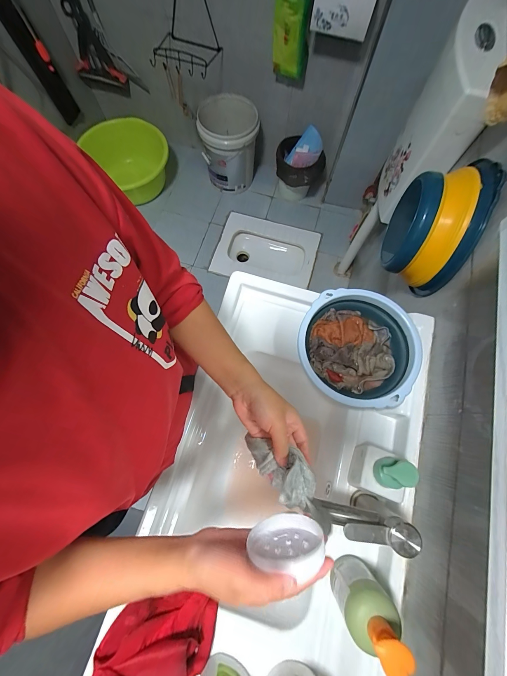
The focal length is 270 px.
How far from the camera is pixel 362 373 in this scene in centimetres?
55.8

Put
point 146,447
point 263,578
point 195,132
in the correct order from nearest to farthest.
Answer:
point 263,578, point 146,447, point 195,132

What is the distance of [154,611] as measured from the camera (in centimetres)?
45.4

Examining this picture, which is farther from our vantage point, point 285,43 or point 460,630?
point 285,43

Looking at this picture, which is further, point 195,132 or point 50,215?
point 195,132

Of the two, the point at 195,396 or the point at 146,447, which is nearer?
the point at 146,447

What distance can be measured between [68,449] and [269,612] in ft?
1.70

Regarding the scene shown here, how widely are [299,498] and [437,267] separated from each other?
56.5 centimetres

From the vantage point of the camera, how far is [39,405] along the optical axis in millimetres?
197

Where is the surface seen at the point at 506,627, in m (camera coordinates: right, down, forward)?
(0.181, 0.207, 0.195)

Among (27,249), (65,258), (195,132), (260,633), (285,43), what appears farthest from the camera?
(195,132)

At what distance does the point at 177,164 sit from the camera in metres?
1.72

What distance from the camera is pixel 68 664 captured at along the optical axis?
0.47 metres

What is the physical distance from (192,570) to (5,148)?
0.36 m

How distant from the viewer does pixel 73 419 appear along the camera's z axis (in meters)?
0.22

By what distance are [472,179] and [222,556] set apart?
2.425 ft

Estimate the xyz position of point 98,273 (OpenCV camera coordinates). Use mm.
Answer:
(-135, -56, 237)

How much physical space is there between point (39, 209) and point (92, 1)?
181.6 cm

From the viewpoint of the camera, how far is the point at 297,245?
5.313 ft

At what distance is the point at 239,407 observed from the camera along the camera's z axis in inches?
13.81

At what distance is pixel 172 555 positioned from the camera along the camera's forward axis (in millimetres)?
273

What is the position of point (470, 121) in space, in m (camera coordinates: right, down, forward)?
(0.483, -0.482, 0.608)

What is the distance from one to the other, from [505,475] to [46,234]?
406 millimetres
